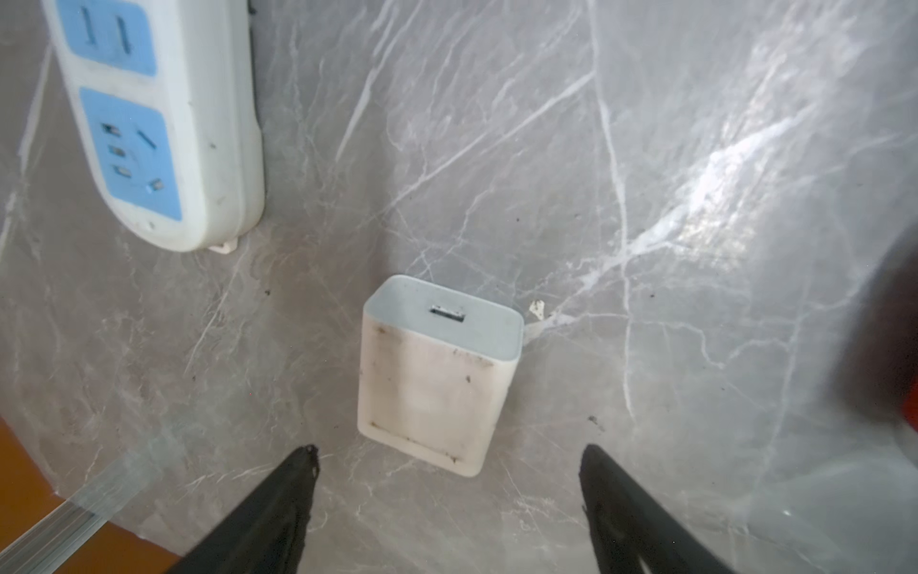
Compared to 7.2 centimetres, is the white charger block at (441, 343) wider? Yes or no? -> no
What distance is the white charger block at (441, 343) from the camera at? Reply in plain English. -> In camera coordinates, the white charger block at (441, 343) has a depth of 100 millimetres.
